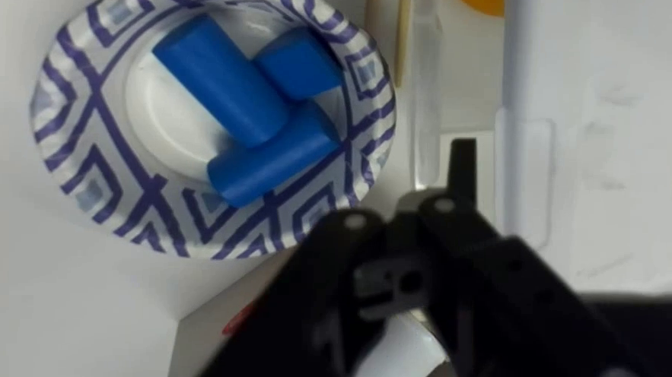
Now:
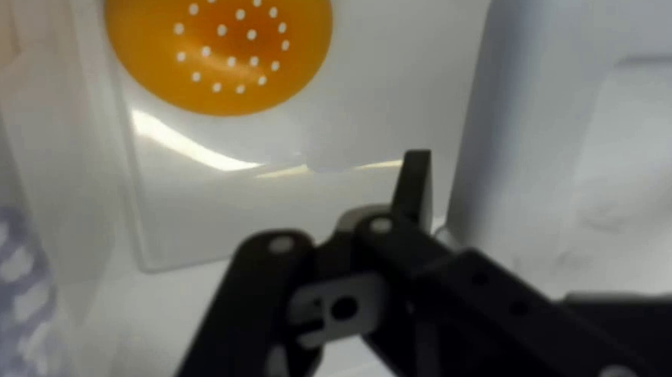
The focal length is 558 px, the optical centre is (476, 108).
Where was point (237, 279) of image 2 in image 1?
on the gripper
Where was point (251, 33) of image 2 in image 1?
out of view
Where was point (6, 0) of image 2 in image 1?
out of view
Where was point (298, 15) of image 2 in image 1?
out of view
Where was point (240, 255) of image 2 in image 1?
on the gripper
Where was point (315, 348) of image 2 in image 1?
on the gripper
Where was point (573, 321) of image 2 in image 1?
on the gripper
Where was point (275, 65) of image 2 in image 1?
out of view
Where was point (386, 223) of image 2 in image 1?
on the gripper
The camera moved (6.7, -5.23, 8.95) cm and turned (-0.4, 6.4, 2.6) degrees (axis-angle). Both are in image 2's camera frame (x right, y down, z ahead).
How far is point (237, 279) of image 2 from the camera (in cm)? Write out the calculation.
In image 1: it moves with the camera, so can't triangulate
Depth by eye ≈ 9.8 cm
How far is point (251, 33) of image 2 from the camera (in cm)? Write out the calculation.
In image 1: out of view, so can't triangulate
Depth by eye ≈ 18.1 cm
